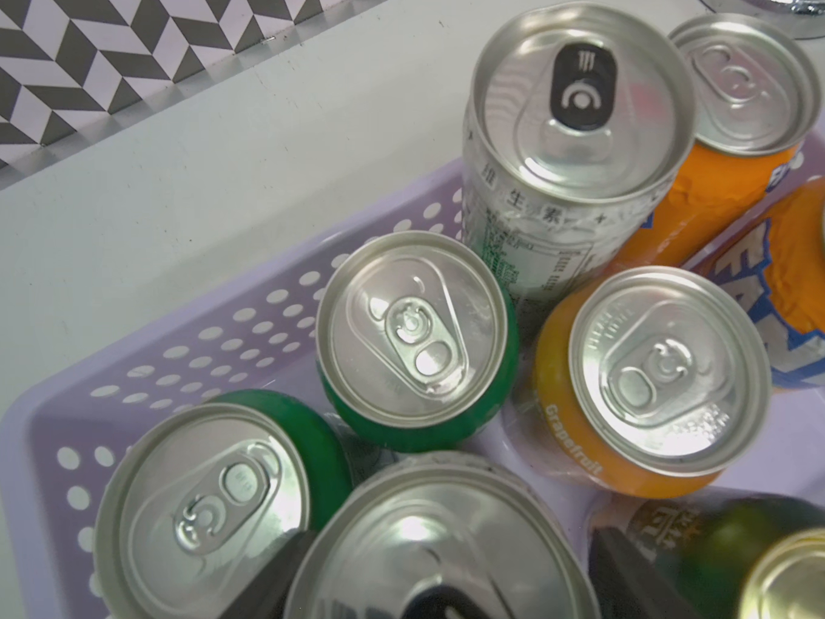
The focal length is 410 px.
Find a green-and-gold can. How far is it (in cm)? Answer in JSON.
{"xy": [768, 561], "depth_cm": 10.2}
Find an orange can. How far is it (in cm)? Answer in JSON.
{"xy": [756, 81], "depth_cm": 13.7}
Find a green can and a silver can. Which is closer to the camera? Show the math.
Green can: at (417, 323), depth ≈ 11.7 cm
Silver can: at (445, 523), depth ≈ 7.9 cm
Depths: 7.9 < 11.7
Closer to the camera: silver can
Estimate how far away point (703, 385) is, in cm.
11.3
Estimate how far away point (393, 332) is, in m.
0.12
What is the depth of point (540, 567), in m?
0.08
